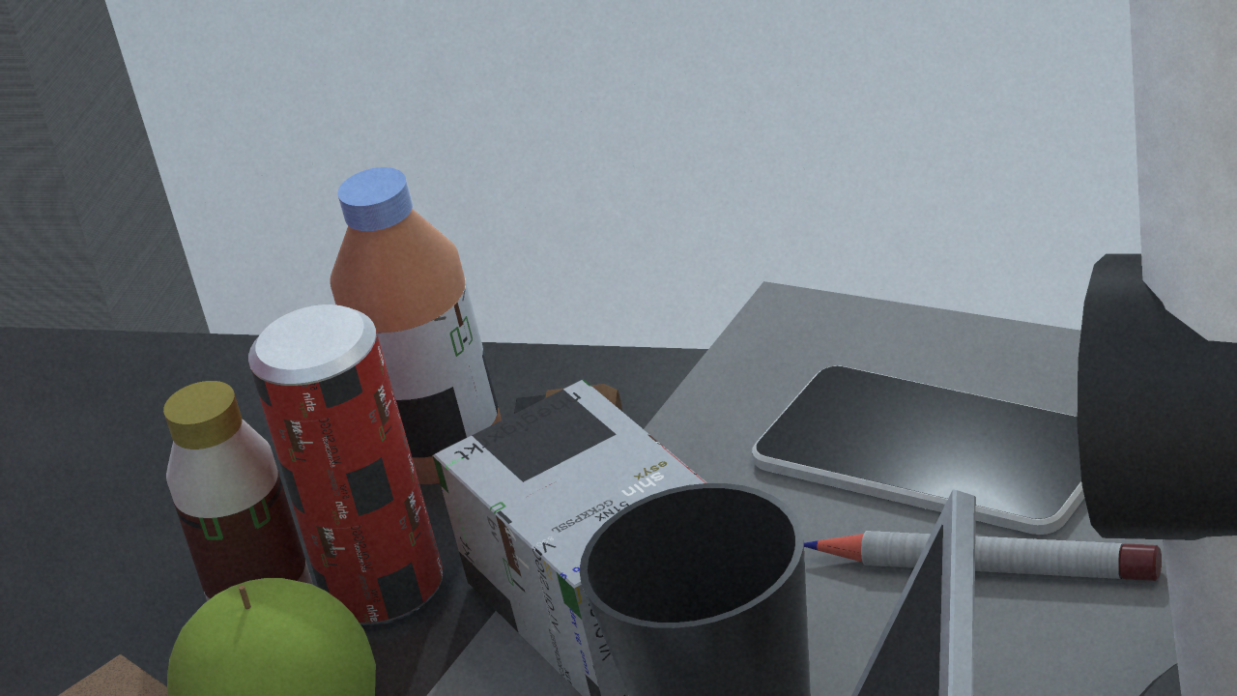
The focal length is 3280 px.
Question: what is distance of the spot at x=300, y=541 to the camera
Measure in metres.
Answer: 1.40

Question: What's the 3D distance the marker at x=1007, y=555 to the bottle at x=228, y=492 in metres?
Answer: 0.32

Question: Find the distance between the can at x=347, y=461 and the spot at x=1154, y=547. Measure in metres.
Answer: 0.33

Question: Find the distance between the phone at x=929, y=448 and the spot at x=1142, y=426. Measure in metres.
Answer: 0.34

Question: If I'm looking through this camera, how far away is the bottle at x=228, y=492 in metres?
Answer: 1.35

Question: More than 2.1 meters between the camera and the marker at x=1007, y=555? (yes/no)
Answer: No.

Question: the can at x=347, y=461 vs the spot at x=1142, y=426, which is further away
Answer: can at x=347, y=461

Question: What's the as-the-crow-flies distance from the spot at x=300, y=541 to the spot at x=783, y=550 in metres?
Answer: 0.26

